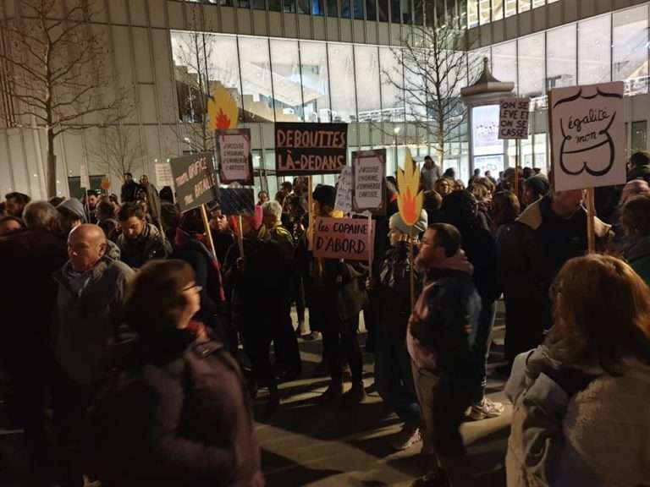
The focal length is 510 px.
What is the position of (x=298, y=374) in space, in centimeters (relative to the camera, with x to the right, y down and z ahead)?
(-29, 144, 562)

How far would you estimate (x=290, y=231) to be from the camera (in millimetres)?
7758

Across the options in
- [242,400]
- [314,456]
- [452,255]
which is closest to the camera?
[242,400]

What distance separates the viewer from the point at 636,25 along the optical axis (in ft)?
72.5

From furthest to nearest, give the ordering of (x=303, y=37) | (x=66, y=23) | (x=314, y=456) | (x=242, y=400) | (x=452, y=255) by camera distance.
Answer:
1. (x=303, y=37)
2. (x=66, y=23)
3. (x=314, y=456)
4. (x=452, y=255)
5. (x=242, y=400)

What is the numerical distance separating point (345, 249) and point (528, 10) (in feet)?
87.7

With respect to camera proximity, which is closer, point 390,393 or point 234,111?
point 390,393

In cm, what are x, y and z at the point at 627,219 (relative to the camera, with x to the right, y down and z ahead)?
(194, -15, 329)

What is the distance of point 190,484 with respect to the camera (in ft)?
5.92

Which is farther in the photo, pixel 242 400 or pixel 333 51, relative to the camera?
pixel 333 51

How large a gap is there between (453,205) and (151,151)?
20.1 m

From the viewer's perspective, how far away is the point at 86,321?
3297 mm

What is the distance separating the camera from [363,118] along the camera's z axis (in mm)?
27172

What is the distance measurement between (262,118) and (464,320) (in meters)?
23.3

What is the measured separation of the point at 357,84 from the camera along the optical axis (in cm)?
2705

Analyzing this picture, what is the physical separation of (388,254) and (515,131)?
5990 mm

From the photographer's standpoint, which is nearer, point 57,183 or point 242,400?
point 242,400

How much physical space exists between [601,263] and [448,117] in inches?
988

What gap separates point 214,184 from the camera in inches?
197

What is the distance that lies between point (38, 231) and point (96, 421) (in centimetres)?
274

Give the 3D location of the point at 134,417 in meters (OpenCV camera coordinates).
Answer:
(-0.63, 0.58, 1.70)

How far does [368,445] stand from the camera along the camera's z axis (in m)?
4.20

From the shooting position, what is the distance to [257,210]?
5.09 meters
